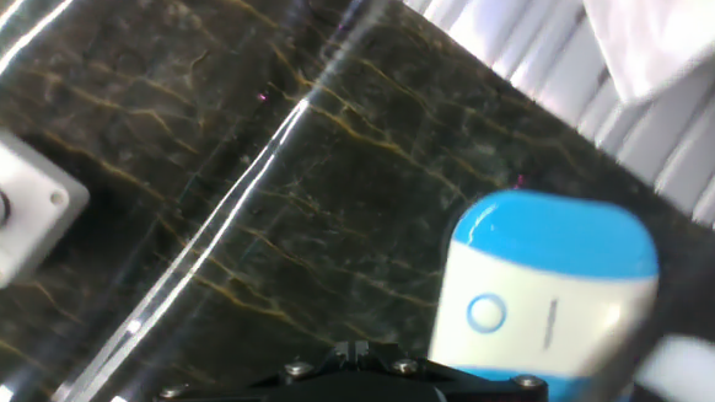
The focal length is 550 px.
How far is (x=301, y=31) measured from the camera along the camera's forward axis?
0.396 metres

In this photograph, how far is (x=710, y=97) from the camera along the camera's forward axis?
43.3 centimetres

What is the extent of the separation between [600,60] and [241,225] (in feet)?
0.971

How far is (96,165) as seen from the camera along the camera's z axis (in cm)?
39.1

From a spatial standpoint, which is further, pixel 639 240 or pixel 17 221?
pixel 639 240

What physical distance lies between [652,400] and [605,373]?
3.15 inches

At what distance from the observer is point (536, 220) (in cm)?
40.2

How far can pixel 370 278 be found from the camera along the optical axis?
414 millimetres

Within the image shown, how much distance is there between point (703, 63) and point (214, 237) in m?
0.396

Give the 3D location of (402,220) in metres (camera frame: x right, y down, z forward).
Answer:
(0.034, 0.015, 0.414)

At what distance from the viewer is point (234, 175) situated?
0.399m

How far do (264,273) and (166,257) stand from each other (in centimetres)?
7.0

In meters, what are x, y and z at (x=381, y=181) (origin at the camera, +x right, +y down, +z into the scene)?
(0.018, -0.015, 0.409)

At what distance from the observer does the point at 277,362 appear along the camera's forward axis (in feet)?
1.348

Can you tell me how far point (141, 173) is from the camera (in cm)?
39.4

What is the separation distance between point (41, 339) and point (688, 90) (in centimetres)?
51.6

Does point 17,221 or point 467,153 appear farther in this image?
point 467,153

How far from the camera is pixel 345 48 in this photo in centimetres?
40.0

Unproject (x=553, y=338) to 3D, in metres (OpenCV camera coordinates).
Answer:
(0.140, 0.098, 0.396)

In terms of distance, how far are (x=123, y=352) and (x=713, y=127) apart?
1.567 ft

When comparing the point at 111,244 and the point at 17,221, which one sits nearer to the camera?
the point at 17,221
